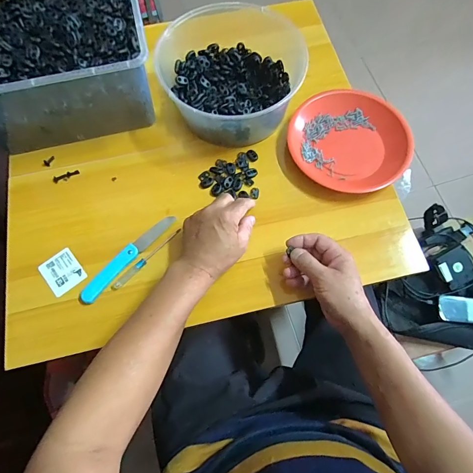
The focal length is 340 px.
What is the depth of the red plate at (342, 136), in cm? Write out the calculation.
Edge pixels: (286, 143), (414, 143)
Real size across the view ≈ 20.8 cm
Size in the image = 414 - 286 = 128 px
Depth = focal length · real size / size in the image = 340 · 20.8 / 128 = 55.2 cm
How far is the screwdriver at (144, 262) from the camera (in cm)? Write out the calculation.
Edge pixels: (112, 290), (180, 227)
Real size across the view ≈ 13.4 cm
Size in the image = √((180 - 112)² + (290 - 227)²) = 93 px
Depth = focal length · real size / size in the image = 340 · 13.4 / 93 = 49.0 cm
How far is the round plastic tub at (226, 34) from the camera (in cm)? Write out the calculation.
Edge pixels: (152, 64), (308, 64)
Real size across the view ≈ 25.4 cm
Size in the image = 308 - 152 = 156 px
Depth = focal length · real size / size in the image = 340 · 25.4 / 156 = 55.4 cm
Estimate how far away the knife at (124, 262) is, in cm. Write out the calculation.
Edge pixels: (81, 303), (171, 216)
Real size across the view ≈ 18.2 cm
Size in the image = √((171 - 81)² + (303 - 216)²) = 125 px
Depth = focal length · real size / size in the image = 340 · 18.2 / 125 = 49.5 cm
